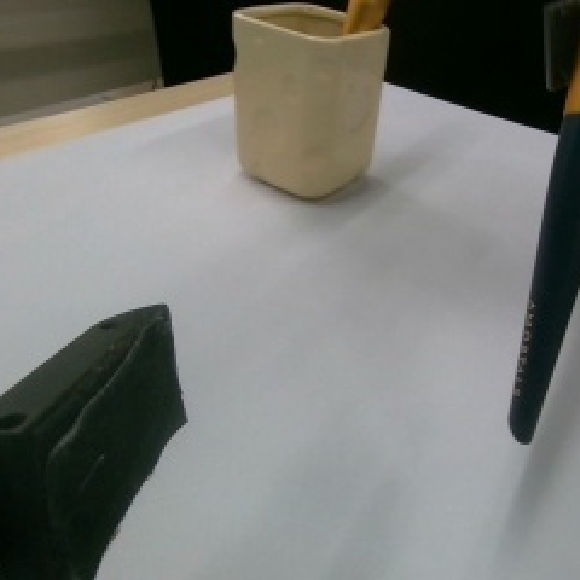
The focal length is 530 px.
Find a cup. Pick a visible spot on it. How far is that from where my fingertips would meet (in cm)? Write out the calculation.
Where the fingertips would meet: pixel (410, 325), depth ≈ 11.4 cm
Cup: pixel (310, 71), depth ≈ 31.1 cm
Forward = object depth − fingertip depth = 31.1 − 11.4 = 19.7 cm
Right of the fingertips ≈ -4.3 cm
Down from the fingertips ≈ -13.8 cm
Straight-line distance = √(forward² + right² + down²) = √(19.7² + (-4.3)² + (-13.8)²) = 24.4 cm
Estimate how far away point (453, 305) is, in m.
0.298
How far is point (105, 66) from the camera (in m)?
1.532
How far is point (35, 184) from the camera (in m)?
0.343
